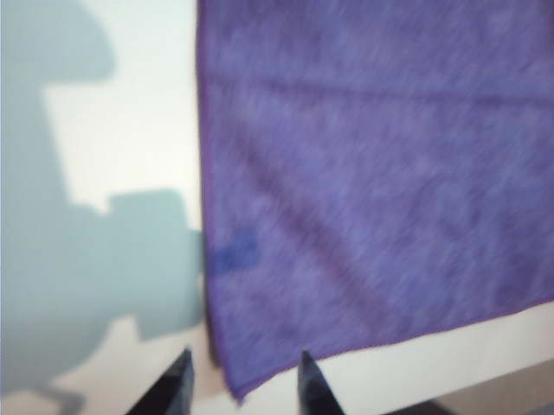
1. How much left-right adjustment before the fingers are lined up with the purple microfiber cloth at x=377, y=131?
Right 5.6 centimetres
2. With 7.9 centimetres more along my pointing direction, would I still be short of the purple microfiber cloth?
Yes
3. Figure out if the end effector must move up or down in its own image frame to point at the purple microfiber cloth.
Up
